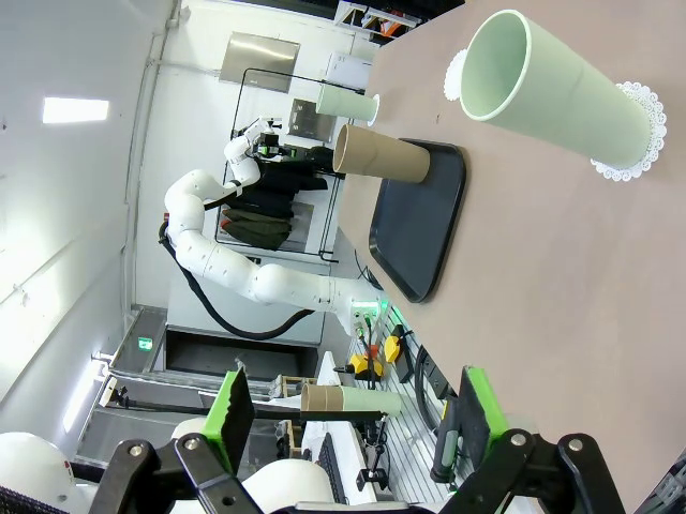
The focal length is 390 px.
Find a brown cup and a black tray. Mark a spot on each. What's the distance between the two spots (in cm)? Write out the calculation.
Brown cup: at (366, 152), depth ~ 62.0 cm
Black tray: at (415, 214), depth ~ 69.7 cm
Difference in the image plane ~ 13.1 cm
Depth difference = 69.7 - 62.0 = 7.7 cm
Straight-line distance = sqrt(difference in the image plane**2 + depth difference**2) = sqrt(13.1**2 + 7.7**2) = 15.2 cm
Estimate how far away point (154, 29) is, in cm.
317.6
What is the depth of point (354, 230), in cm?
106.3
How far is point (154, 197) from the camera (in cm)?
403.6
